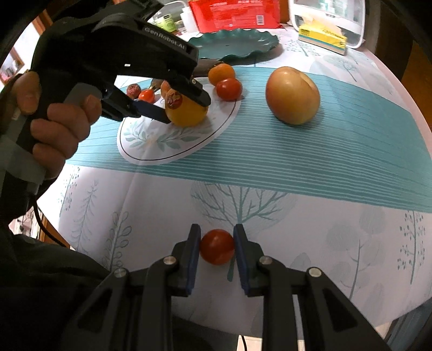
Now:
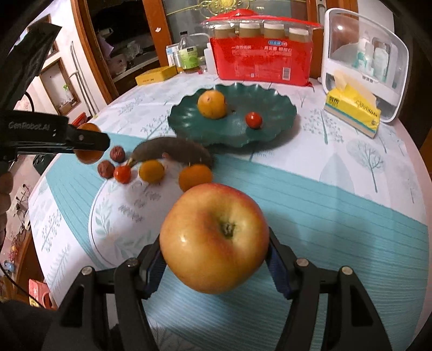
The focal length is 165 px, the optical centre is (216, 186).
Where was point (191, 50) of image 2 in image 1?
[167, 17]
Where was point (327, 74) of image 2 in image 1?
[295, 15]
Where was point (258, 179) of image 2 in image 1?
[266, 74]
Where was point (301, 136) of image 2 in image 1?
[286, 53]
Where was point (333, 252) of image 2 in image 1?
[340, 107]
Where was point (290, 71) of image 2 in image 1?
[263, 17]
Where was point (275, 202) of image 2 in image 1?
hidden
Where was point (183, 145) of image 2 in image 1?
[201, 61]
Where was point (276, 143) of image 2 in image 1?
[269, 57]
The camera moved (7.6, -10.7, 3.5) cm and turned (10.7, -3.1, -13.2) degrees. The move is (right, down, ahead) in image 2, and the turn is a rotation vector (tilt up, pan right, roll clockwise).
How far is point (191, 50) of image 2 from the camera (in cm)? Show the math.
Match in image 1: (167, 17)
Lens distortion: too large to triangulate
Estimated depth ≈ 47.7 cm
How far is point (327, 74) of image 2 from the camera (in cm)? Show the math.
Match in image 1: (295, 15)
Lens distortion: too large to triangulate
Estimated depth ≈ 28.3 cm
